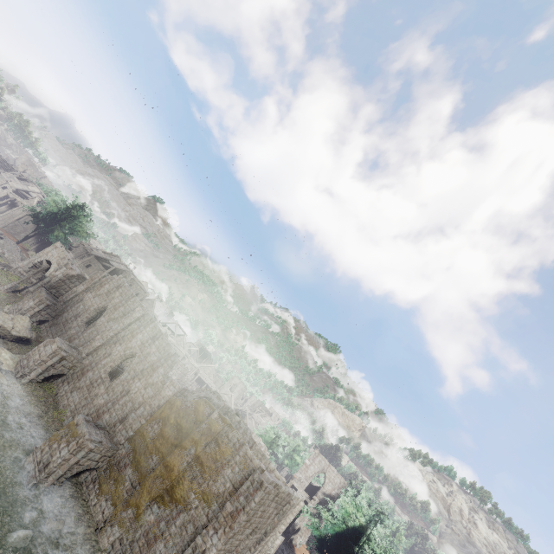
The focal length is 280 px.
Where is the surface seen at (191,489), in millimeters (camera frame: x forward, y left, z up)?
(17562, 5406, -13474)

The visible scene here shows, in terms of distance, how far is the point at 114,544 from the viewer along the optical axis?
16.5m

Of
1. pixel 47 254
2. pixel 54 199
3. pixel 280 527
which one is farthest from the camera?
pixel 54 199

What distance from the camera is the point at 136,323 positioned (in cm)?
2788

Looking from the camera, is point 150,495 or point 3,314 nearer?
point 150,495

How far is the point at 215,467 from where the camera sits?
59.5 ft

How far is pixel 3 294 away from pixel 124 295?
13.2 metres

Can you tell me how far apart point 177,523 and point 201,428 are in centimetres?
505

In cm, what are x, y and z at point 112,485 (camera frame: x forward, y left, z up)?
(1850, 1101, -1390)

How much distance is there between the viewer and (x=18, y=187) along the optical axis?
199 ft

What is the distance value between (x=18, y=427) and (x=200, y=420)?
1237cm

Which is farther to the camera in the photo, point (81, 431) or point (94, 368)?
point (94, 368)

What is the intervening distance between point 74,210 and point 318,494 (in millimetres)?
62771

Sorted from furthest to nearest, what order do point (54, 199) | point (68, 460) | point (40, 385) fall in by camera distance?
1. point (54, 199)
2. point (40, 385)
3. point (68, 460)

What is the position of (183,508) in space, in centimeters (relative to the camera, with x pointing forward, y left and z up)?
(1698, 576, -1420)

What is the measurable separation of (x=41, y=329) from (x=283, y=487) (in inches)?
1153

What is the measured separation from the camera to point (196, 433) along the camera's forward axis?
19422 millimetres

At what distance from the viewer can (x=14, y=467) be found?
16.8 m

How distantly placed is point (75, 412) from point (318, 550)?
26.1 m

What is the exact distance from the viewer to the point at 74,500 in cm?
1769

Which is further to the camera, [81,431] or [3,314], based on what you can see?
[3,314]

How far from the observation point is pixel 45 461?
1719cm

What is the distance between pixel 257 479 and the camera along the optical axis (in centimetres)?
1709
